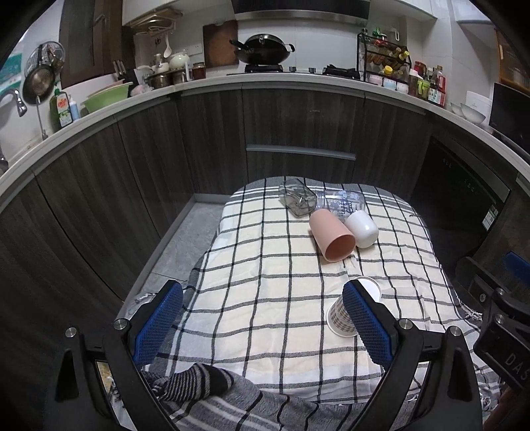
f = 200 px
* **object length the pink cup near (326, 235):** 12.0 cm
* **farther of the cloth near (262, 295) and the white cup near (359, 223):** the white cup
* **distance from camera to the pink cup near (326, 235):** 38.0 cm
